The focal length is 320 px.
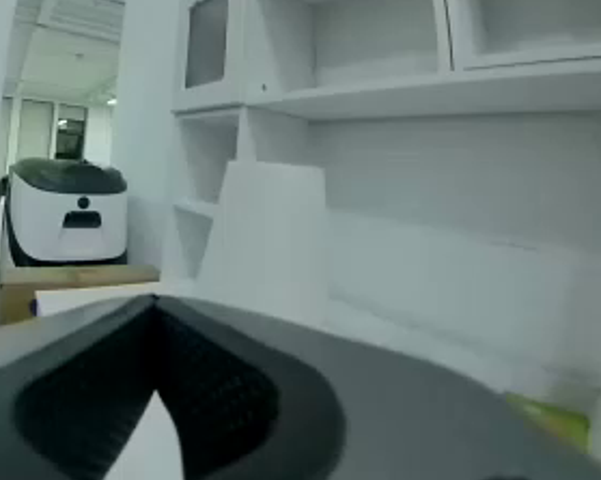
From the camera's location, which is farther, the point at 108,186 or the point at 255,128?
the point at 108,186

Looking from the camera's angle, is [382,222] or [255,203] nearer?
[255,203]

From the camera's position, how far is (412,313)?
0.743 meters

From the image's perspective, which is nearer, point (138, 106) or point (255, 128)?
point (255, 128)

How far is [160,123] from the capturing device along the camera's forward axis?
4.485ft

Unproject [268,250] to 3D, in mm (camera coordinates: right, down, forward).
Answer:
(-31, 11, 335)

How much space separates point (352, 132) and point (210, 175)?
0.420m

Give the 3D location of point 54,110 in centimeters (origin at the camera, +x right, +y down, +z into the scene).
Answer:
(-291.8, -146.4, 296.1)

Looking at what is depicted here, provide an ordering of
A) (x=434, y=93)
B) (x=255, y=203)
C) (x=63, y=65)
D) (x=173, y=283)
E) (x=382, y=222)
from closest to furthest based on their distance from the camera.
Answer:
(x=255, y=203) → (x=434, y=93) → (x=382, y=222) → (x=173, y=283) → (x=63, y=65)

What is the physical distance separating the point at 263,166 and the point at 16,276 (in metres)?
0.964

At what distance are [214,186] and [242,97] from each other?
362mm

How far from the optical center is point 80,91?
2911 millimetres

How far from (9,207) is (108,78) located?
8.915 ft

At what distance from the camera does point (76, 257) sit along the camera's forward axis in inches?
43.36

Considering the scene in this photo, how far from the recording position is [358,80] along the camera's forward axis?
738 millimetres

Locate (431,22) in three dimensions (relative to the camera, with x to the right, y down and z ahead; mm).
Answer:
(306, -418, 608)

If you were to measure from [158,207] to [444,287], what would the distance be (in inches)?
47.09

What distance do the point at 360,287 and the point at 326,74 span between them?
1.707 feet

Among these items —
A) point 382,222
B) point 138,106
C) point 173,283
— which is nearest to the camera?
point 382,222

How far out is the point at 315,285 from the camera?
368 mm

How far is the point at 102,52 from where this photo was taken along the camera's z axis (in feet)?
8.426

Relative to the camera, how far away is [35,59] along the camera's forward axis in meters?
2.349

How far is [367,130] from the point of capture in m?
0.754
